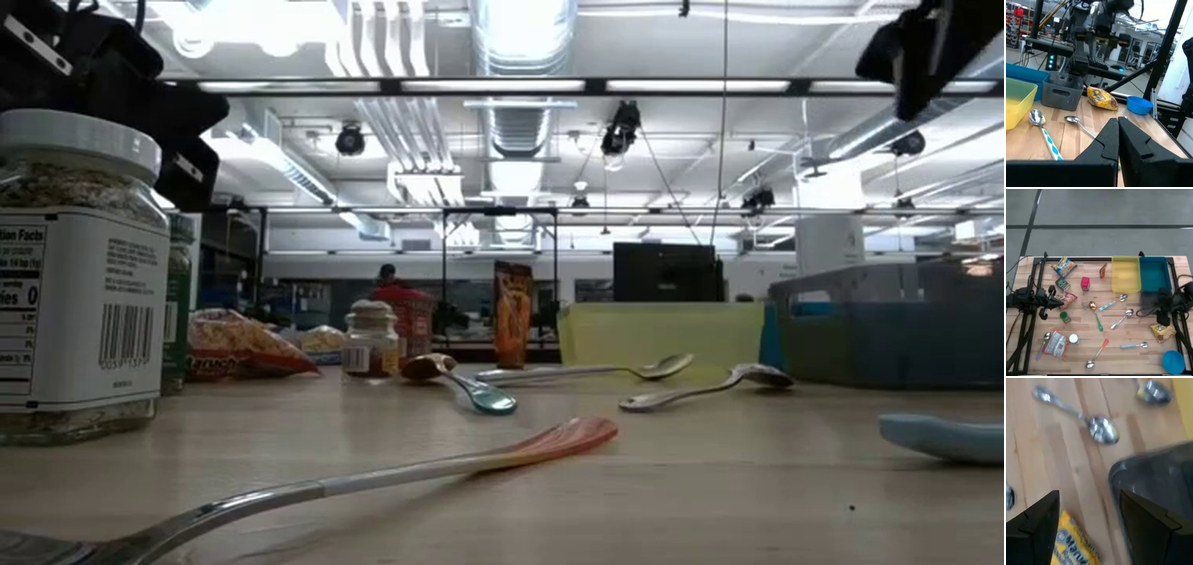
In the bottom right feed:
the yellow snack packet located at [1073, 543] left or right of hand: Left.
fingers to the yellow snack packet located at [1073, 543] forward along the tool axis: 4.1 in.
